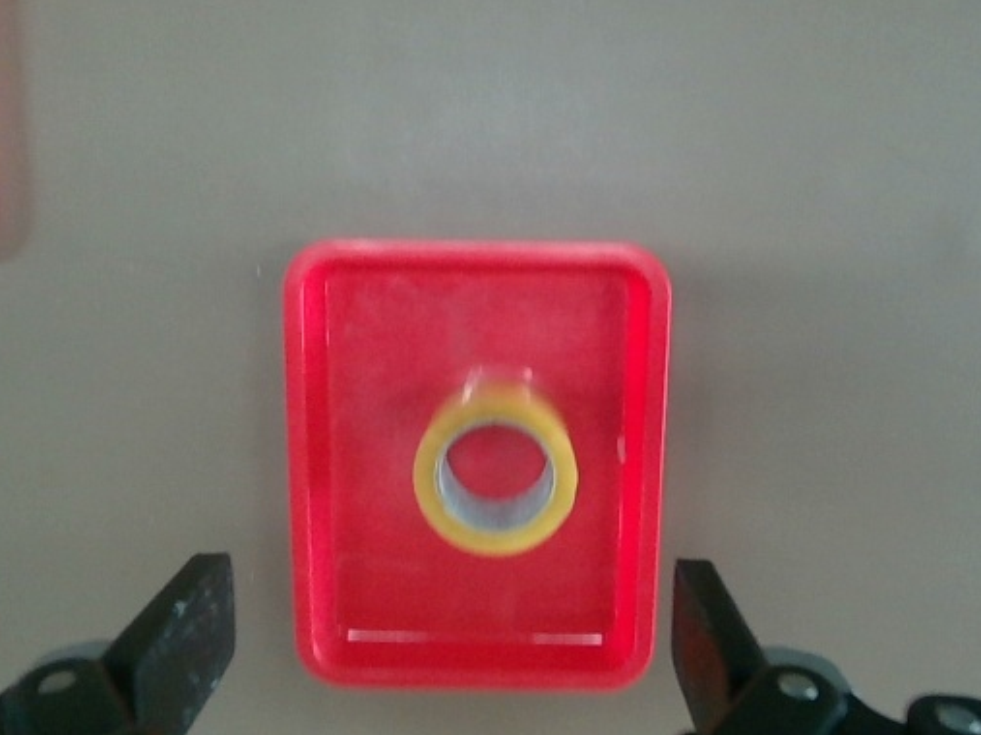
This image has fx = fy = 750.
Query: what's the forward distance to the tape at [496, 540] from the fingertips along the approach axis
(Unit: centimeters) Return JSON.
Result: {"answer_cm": 33.7}
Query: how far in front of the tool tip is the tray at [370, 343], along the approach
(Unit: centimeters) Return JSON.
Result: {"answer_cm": 38.3}
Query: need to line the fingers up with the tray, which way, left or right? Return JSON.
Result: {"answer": "left"}
